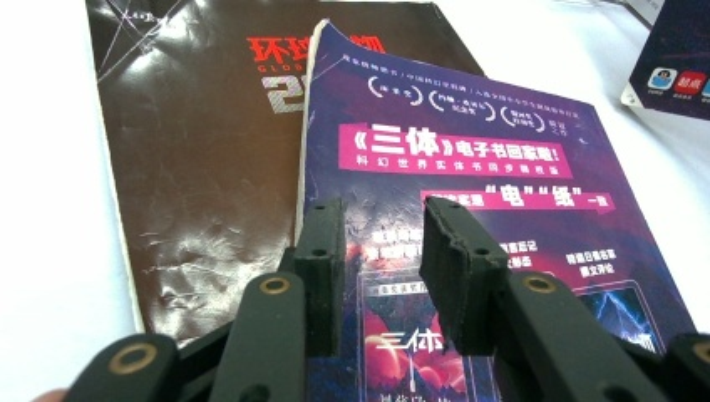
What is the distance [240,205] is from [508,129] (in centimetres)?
14.4

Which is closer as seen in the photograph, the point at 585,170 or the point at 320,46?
the point at 320,46

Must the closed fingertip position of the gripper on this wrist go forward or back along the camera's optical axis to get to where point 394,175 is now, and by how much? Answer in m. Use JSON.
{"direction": "forward", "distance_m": 0.044}

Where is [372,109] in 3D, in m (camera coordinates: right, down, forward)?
(0.008, -0.043, 0.170)

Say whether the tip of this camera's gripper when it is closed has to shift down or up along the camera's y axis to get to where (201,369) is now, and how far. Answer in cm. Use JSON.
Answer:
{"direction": "down", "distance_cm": 2.2}

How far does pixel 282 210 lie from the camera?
140mm

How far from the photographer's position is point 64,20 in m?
0.151

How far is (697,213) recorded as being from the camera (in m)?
0.229

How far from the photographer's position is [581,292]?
158 millimetres

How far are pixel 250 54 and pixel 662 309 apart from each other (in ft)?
0.751

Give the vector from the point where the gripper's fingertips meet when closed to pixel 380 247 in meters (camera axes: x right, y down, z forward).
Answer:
(0.000, 0.010, 0.025)

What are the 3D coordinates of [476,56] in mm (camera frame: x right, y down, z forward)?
(81, -97, 240)

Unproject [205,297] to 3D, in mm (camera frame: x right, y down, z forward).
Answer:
(-48, 30, 116)

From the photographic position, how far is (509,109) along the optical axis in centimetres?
20.3

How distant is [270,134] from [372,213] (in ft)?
0.181

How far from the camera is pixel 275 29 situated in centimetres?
18.8

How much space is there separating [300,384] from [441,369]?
0.288 feet

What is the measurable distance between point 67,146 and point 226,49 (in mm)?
79

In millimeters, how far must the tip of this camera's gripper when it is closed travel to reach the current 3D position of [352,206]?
32

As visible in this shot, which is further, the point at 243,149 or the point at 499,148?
the point at 499,148

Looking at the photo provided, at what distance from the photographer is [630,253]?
180 mm

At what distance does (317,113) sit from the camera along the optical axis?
15.5 centimetres

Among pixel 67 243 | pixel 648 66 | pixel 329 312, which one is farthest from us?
pixel 648 66

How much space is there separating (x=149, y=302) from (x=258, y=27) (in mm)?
142

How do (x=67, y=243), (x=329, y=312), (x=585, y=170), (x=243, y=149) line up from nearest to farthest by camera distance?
(x=329, y=312) < (x=67, y=243) < (x=243, y=149) < (x=585, y=170)

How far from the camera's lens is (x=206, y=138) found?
0.472ft

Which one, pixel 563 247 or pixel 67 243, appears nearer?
pixel 67 243
